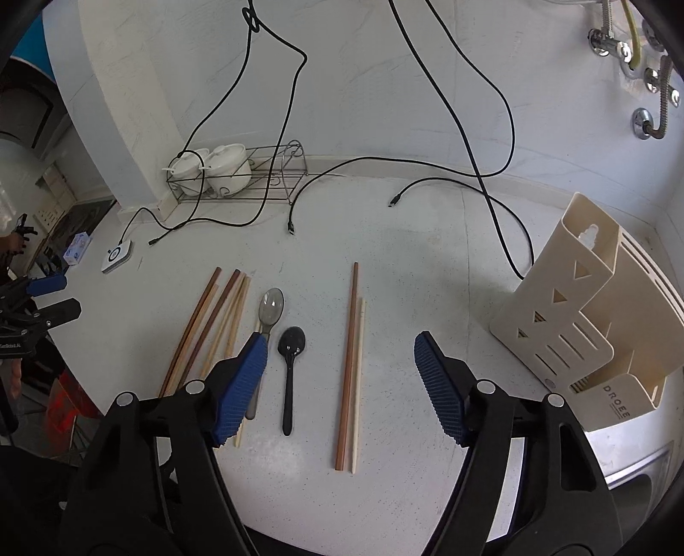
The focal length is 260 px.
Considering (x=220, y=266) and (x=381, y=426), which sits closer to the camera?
(x=381, y=426)

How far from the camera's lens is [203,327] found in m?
0.318

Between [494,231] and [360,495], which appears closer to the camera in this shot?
[360,495]

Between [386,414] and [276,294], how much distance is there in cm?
19.1

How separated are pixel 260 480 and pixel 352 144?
515 mm

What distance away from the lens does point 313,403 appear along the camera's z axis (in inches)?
9.78

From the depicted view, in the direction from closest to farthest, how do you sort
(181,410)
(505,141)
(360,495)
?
(181,410) → (360,495) → (505,141)

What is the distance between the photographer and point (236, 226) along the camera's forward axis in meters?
0.434

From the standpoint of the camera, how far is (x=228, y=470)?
205mm

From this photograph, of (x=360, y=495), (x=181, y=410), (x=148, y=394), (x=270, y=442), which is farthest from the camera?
(x=148, y=394)

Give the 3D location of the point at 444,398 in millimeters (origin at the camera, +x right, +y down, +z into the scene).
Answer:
(37, 45, 80)

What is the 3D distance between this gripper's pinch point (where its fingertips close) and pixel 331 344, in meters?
0.165

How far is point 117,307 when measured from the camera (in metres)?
0.360

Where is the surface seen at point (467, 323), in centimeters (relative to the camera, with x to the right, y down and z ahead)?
(14.9, 6.2, 27.8)

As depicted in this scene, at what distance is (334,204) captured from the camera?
43.3 centimetres

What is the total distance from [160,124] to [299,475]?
680 mm

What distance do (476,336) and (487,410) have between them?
0.774 feet

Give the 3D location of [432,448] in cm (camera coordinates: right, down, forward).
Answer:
(9.0, 17.4, 20.3)

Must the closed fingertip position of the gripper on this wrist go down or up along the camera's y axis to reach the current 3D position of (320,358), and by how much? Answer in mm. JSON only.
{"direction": "down", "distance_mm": 60}

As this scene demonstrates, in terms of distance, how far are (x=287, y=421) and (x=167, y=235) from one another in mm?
439

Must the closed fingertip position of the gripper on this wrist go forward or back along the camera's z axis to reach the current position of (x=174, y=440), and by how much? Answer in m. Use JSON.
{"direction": "back", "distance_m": 0.080}

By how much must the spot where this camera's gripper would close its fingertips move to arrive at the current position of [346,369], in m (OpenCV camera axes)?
(0.005, 0.068, 0.136)

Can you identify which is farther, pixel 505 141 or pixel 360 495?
pixel 505 141

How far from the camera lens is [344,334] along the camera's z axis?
0.293 metres

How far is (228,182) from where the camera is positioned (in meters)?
0.444

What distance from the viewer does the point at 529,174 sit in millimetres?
361

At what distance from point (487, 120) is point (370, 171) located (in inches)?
9.21
